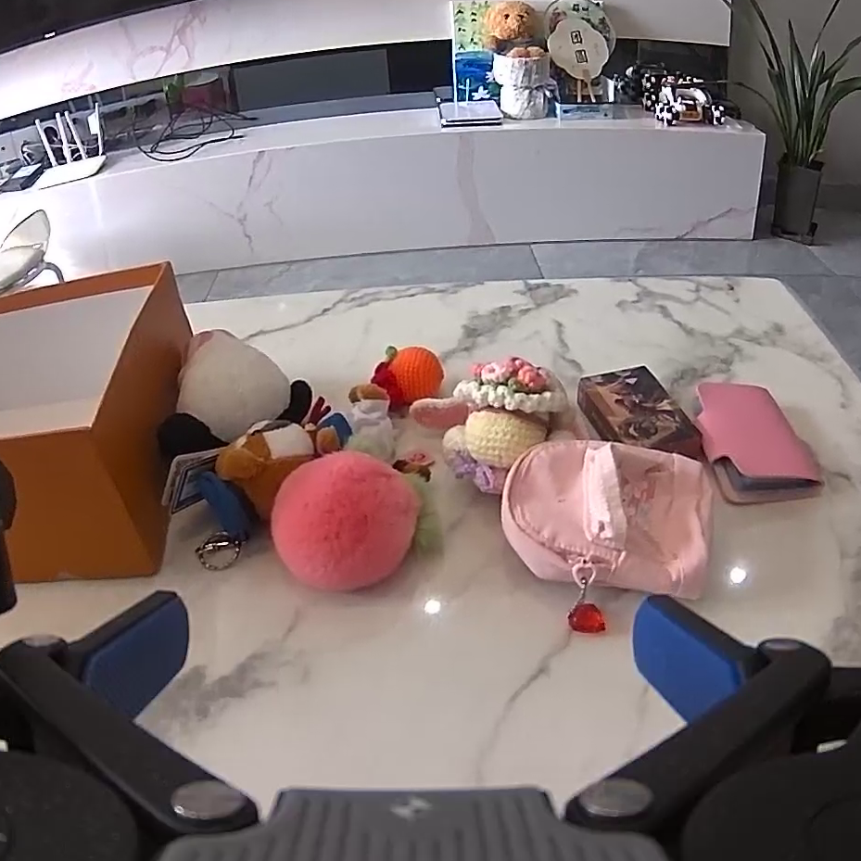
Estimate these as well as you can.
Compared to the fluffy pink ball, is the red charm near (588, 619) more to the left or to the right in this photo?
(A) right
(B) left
A
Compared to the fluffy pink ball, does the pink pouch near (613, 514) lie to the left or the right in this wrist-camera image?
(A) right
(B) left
A
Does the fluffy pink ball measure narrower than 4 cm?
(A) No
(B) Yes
A
